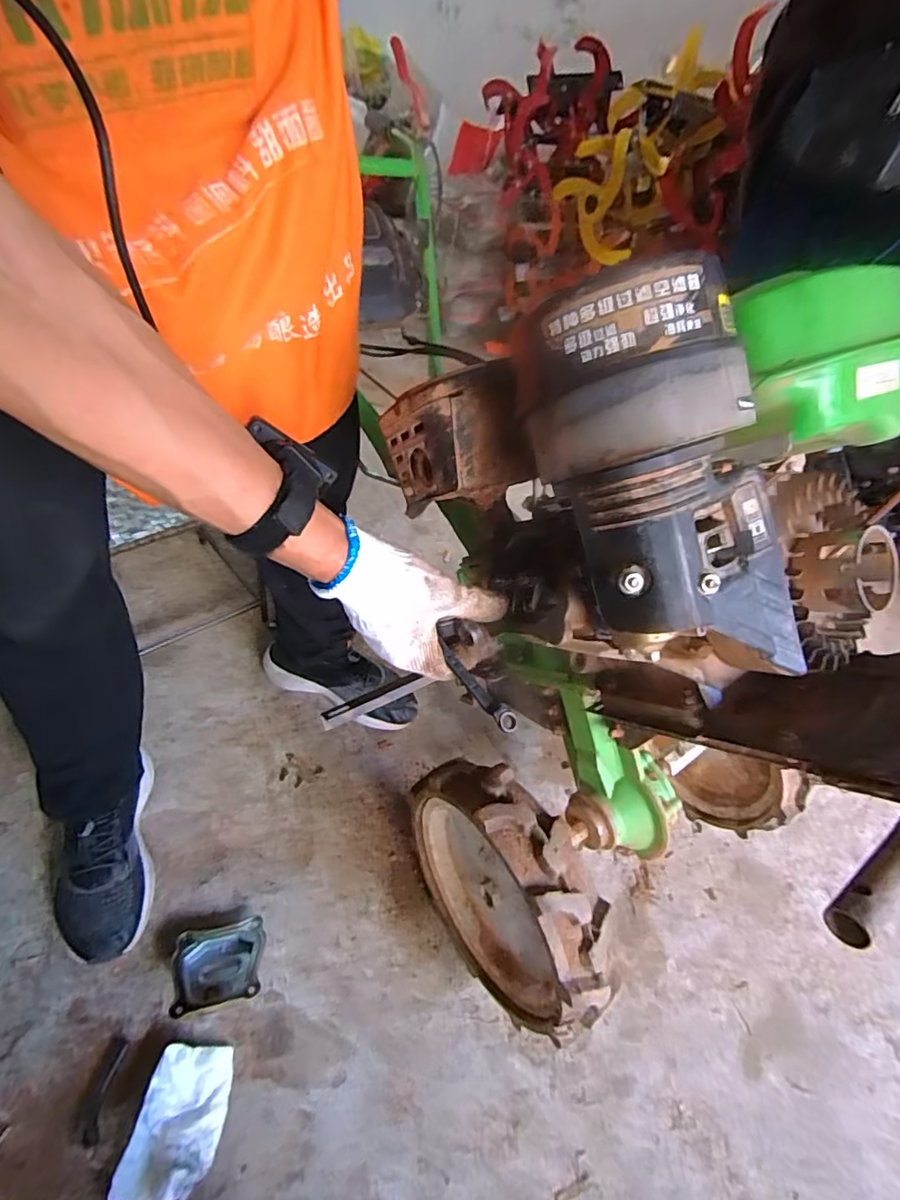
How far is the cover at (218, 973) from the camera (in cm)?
71.0
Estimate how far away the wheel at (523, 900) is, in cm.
67.8
